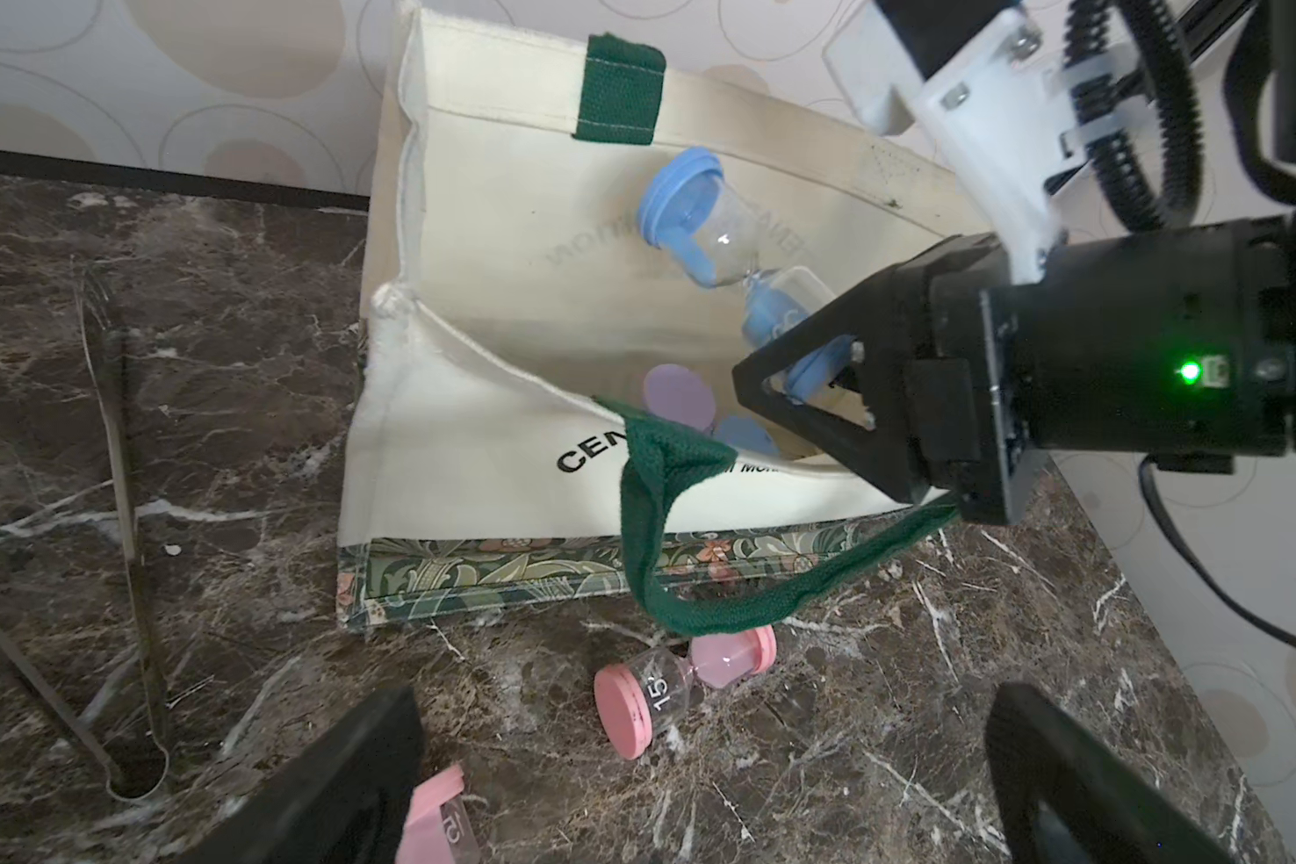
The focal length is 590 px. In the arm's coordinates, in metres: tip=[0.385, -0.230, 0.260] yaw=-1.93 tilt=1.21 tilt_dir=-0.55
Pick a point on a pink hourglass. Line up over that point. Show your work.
Pink hourglass: at (726, 659)
Spot straight below the gripper: (465, 841)
Gap right in the image ≈ 0.119 m
Gap up in the image ≈ 0.080 m
Image right, in the arm's axes = (cos(yaw), sin(yaw)) = (cos(-1.93), sin(-1.93)) = (-0.352, -0.936)
Image up, in the arm's axes = (-sin(yaw), cos(yaw)) = (0.936, -0.352)
Move = gap right × image right + gap up × image up = 0.119 × (-0.352, -0.936) + 0.080 × (0.936, -0.352) = (0.033, -0.140) m
Goal = tip + move = (0.385, -0.230) + (0.033, -0.140) = (0.418, -0.370) m
Distance to move = √(0.033² + (-0.140)²) = 0.144 m
Lined up before the move (within 0.02 m)? 0.144 ≥ 0.02, so no
